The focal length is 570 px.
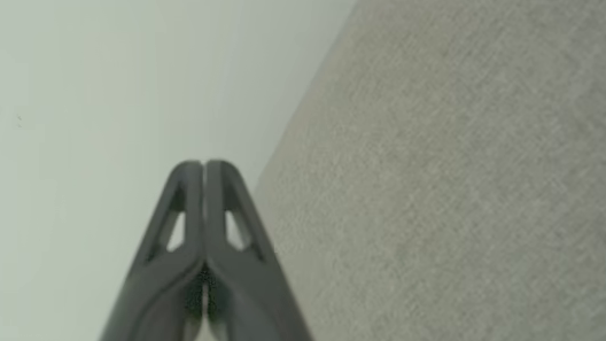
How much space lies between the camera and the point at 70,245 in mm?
792

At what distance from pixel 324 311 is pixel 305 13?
40.8cm

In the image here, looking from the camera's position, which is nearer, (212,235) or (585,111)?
(212,235)

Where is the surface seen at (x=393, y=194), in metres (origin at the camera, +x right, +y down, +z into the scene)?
(0.042, 0.011, 0.282)

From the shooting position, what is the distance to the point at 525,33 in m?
0.231

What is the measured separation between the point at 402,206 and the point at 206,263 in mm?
200

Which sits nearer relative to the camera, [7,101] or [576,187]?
[576,187]

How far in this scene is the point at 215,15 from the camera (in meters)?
0.616

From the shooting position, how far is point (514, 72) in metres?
0.230

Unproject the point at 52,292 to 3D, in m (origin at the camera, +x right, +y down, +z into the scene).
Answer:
(-0.397, 0.195, 0.849)

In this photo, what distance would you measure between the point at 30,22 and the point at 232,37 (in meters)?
0.230

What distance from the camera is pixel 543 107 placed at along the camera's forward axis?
0.215 metres

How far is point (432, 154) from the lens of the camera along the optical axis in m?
0.262

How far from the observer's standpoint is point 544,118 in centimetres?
21.2

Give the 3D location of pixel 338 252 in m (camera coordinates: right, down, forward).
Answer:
(0.018, 0.043, 0.315)

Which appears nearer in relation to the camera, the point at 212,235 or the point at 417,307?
the point at 212,235

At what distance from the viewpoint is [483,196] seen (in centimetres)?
22.8

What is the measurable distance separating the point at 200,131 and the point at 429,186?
48.6 cm

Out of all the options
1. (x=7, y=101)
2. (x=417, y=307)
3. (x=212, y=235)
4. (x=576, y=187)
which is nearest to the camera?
(x=212, y=235)

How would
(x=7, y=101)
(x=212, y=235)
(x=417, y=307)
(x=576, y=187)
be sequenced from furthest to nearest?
(x=7, y=101), (x=417, y=307), (x=576, y=187), (x=212, y=235)

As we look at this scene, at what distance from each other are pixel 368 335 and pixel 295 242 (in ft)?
0.361

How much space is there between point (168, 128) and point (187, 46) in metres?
0.115

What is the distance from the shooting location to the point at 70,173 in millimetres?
714
